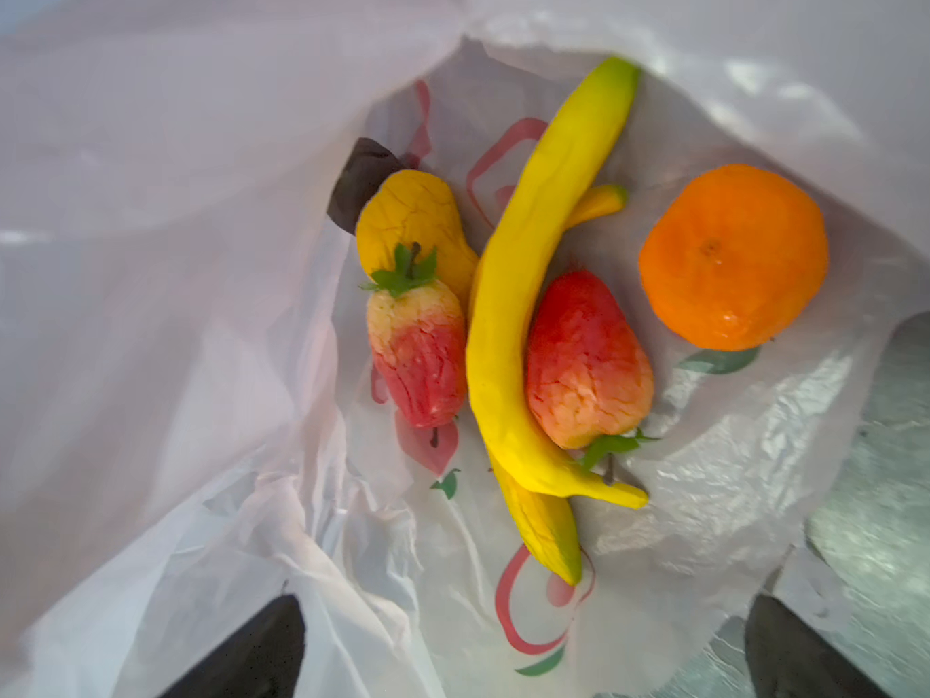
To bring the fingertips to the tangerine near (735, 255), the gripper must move 6.7 centimeters to the right, 5.2 centimeters up and 8.2 centimeters forward.
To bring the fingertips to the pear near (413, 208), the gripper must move 5.7 centimeters to the left, 5.0 centimeters up and 18.4 centimeters forward.
